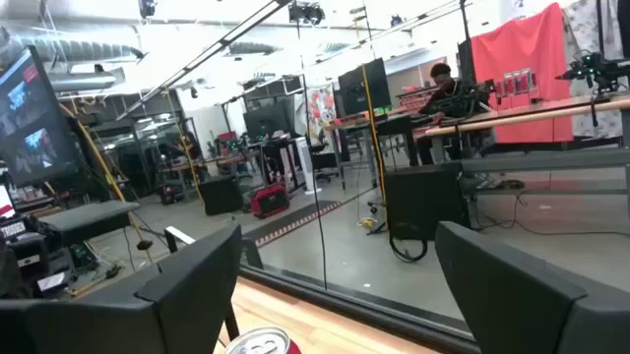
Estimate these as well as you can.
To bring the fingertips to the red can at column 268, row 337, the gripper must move 4.6 centimetres left, 14.7 centimetres down and 9.2 centimetres forward.
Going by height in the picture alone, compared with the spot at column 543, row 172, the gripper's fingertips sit lower.
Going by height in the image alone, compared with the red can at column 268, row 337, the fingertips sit higher.
